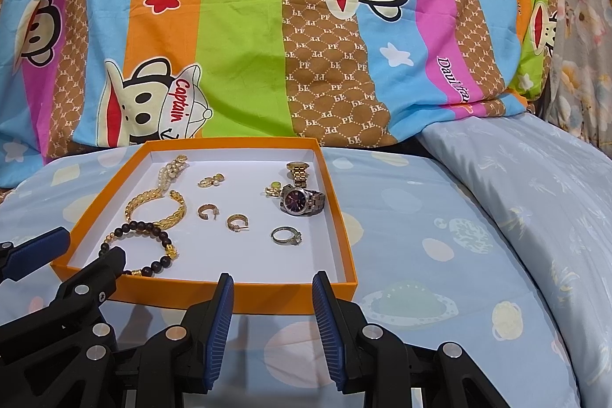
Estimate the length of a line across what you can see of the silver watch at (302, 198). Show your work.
True size ≈ 2.5 cm
Edge pixels: (298, 215), (305, 188)
Size in pixels = √((305 − 298)² + (215 − 188)²) = 28 px
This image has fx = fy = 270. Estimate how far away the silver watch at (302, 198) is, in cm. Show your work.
Distance from the camera = focal length × true size ÷ size in pixels = 270 × 2.5 ÷ 28 = 24.1 cm
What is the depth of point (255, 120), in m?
0.400
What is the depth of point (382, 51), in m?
0.394
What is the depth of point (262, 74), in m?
0.394
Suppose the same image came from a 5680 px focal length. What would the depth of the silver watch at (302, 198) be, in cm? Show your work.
Distance from the camera = focal length × true size ÷ size in pixels = 5680 × 2.5 ÷ 28 = 507.1 cm
